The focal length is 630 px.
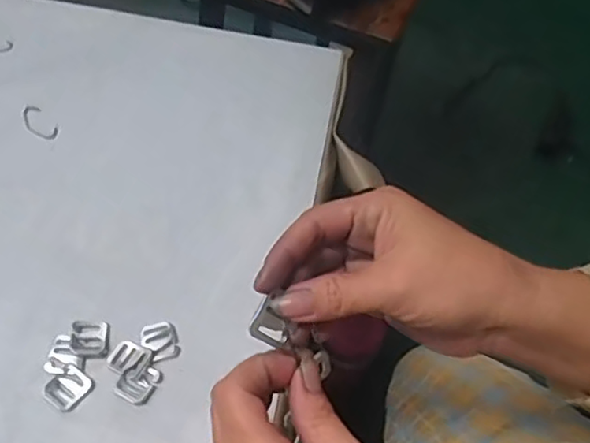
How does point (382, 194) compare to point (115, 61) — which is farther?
point (115, 61)

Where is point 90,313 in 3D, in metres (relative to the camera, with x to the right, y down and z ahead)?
(-0.139, 0.062, 0.420)

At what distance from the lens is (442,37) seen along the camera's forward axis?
175.3 centimetres

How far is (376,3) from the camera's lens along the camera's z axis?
2.631 ft

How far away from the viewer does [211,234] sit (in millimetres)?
459

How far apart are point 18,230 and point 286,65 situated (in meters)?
0.256

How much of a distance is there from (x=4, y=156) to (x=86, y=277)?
126mm

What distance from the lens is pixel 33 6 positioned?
21.79 inches

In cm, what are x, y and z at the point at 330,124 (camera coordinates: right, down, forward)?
(2.9, -7.9, 51.5)

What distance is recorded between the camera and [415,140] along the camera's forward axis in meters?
1.547

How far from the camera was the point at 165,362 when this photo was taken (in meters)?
0.407

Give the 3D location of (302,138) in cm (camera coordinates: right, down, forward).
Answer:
(0.6, -6.7, 50.3)

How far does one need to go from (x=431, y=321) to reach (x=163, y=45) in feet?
1.198

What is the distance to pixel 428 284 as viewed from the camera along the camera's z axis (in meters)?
0.275

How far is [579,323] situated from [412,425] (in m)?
0.313

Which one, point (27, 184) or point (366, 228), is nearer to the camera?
point (366, 228)

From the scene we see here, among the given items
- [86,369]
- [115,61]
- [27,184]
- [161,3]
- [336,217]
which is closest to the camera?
[336,217]

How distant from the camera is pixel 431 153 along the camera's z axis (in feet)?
5.118

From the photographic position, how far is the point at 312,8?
31.38 inches

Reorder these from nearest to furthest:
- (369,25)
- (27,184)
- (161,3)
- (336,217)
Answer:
(336,217) < (27,184) < (369,25) < (161,3)

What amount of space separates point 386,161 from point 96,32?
3.716 feet

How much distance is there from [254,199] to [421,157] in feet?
3.806
